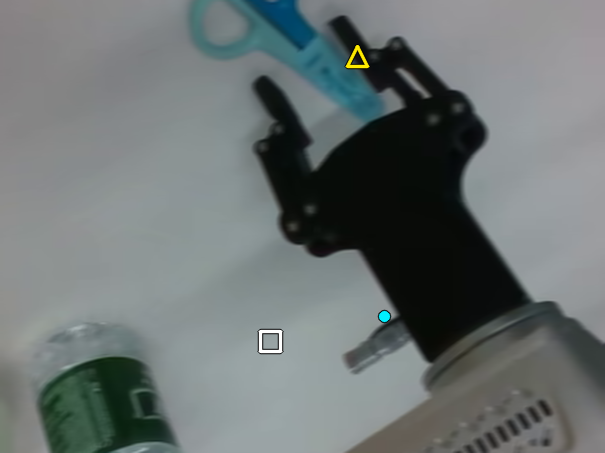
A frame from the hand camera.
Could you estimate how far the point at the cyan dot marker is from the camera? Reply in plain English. The depth is 56.8 cm.
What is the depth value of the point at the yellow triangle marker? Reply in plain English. It's roughly 37.2 cm from the lens.
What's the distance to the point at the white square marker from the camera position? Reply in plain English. The camera is 53.4 cm from the point at the white square marker.
